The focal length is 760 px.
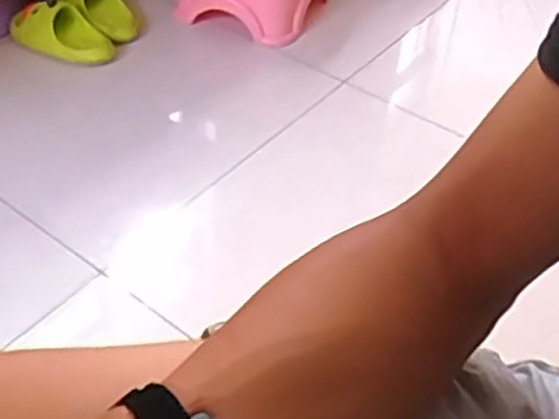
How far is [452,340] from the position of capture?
38.4cm

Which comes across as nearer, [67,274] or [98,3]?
[67,274]

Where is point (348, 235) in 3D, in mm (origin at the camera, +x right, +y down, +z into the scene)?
(36, 13, 402)

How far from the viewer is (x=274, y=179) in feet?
4.045

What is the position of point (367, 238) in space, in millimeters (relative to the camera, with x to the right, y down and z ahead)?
(45, 14, 390)

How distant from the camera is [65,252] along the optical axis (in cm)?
107.0

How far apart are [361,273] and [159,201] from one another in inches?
32.14

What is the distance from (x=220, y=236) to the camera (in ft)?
3.836

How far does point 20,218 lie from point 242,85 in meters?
0.468

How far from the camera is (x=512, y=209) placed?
0.351 meters

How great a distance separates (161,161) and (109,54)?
28.9cm

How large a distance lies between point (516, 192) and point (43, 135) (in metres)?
1.011

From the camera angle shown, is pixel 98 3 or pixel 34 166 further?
pixel 98 3

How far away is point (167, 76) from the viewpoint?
1363mm

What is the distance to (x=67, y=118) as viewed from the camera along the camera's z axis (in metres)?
1.254

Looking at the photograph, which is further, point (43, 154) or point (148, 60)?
point (148, 60)

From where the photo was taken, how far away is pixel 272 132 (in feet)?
4.158

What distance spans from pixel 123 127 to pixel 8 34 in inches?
12.16

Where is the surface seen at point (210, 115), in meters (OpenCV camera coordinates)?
(-0.118, -0.162, 1.303)

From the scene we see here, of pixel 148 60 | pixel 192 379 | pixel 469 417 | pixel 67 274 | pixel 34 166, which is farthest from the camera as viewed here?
pixel 148 60

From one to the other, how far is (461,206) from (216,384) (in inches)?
5.49

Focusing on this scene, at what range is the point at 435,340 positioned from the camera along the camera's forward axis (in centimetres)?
37.4

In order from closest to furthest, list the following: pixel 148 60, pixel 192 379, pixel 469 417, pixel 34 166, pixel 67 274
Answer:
pixel 192 379 < pixel 469 417 < pixel 67 274 < pixel 34 166 < pixel 148 60
